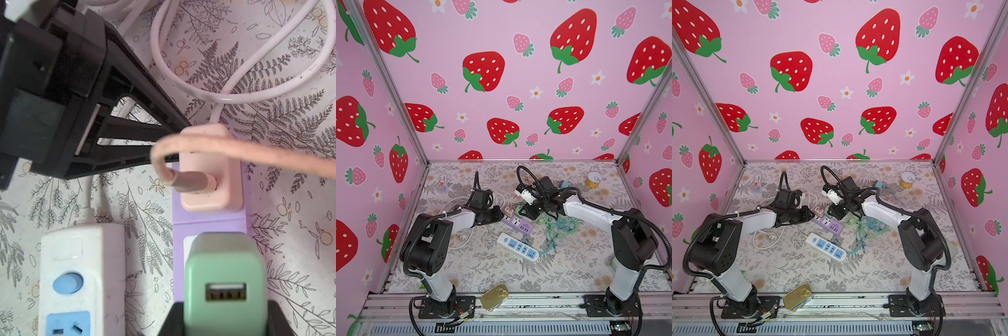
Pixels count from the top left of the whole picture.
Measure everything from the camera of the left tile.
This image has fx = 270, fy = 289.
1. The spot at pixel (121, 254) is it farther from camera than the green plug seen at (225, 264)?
Yes
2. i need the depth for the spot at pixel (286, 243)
I'd say 17.7 cm.
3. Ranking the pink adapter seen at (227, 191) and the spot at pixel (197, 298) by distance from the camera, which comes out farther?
That would be the pink adapter seen at (227, 191).
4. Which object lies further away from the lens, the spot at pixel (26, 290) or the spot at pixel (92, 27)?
The spot at pixel (26, 290).
